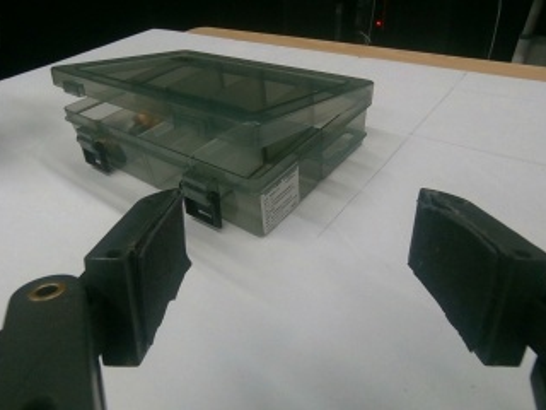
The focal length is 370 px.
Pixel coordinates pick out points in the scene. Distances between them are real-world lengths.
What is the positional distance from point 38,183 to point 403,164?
268 millimetres

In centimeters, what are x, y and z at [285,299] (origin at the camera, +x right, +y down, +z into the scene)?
(0.6, 4.5, 17.8)

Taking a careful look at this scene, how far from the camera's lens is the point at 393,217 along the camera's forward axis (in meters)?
0.22

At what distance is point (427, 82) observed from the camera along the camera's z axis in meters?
0.37

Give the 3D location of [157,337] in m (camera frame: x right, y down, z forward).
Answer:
(-0.052, 0.059, 0.166)

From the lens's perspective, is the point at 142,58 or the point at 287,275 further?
the point at 142,58

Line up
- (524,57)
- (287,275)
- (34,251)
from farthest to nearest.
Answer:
1. (524,57)
2. (34,251)
3. (287,275)

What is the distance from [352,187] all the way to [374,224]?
3.8cm

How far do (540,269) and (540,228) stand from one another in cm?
16.7

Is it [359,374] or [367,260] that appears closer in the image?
[359,374]

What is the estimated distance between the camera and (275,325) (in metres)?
0.17

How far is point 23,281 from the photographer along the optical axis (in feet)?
0.65

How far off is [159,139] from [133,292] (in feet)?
0.64

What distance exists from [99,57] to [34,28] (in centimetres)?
30.8

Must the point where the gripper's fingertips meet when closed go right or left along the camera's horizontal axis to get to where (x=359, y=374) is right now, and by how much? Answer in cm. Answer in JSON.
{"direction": "right", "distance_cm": 2.7}

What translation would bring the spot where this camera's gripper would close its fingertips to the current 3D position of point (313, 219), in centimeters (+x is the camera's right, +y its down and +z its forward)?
(1.6, 0.2, 10.9)

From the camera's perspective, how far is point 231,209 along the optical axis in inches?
8.37

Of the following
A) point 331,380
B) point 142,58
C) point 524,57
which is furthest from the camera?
point 524,57

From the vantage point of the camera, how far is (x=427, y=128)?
0.30 m

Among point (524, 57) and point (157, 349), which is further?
point (524, 57)

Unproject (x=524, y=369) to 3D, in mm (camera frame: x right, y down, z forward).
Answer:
(96, 63, 142)

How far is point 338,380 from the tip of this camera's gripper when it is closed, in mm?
73

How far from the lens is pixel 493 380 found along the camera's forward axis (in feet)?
0.47

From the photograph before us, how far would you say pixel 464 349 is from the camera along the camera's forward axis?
152 millimetres

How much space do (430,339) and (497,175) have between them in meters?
0.14

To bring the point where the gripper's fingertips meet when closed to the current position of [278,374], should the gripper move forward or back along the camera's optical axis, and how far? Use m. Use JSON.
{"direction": "forward", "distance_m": 0.036}

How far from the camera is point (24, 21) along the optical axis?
0.69 meters
